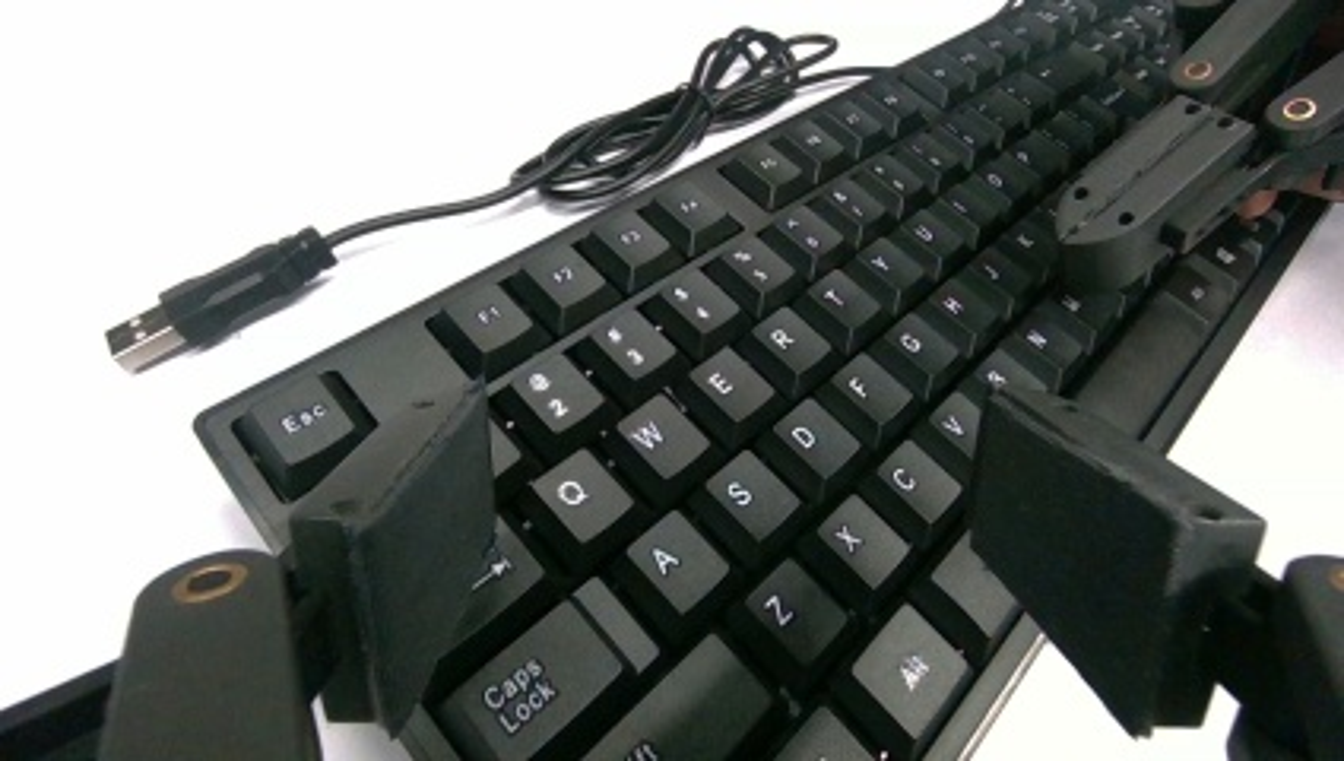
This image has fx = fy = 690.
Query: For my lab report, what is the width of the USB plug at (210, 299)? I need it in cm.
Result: 1.2 centimeters
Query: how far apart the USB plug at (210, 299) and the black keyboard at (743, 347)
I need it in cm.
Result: 11.1 centimeters
